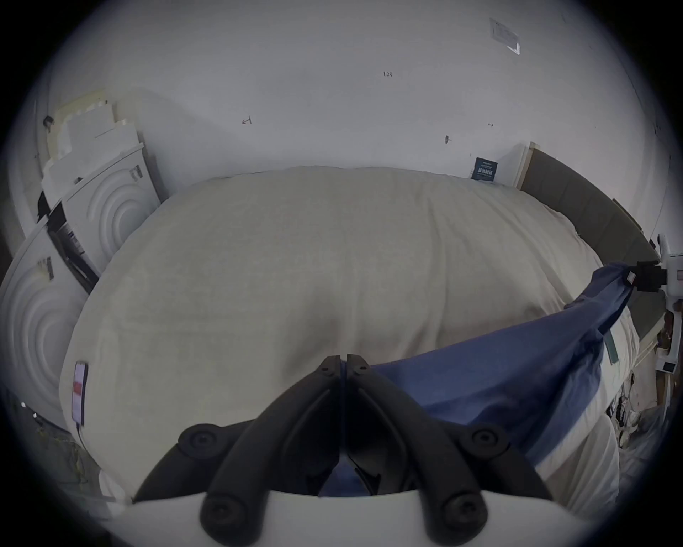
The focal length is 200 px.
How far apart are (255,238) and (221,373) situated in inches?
12.09

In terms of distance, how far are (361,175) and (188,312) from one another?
2.452 ft

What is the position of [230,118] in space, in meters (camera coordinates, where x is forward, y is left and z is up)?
(0.670, 0.522, 0.736)

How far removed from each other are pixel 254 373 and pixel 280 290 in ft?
0.484

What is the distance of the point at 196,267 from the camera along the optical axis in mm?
377

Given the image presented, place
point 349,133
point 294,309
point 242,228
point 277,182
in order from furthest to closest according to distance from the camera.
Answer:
point 349,133
point 277,182
point 242,228
point 294,309

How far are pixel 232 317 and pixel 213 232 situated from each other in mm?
295

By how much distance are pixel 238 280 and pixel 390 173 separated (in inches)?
29.14

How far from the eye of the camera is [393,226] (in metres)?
0.479

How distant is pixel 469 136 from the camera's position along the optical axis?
77.0cm

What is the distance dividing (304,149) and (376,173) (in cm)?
37.0

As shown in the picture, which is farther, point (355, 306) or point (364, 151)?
point (364, 151)

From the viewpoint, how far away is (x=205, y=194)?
0.657m

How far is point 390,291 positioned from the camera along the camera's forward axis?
0.341 m

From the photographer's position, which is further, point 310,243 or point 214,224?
point 214,224

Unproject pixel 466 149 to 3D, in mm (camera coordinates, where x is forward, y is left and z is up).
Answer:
(824, -679, 678)

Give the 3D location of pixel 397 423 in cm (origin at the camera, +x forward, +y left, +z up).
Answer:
(5.4, -1.9, -5.0)

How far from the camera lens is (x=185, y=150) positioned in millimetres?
728

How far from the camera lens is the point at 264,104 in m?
0.656

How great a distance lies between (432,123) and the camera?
745mm

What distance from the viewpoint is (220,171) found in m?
0.856

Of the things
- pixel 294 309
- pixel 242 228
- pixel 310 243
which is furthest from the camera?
pixel 242 228

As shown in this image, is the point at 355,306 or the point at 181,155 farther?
the point at 181,155
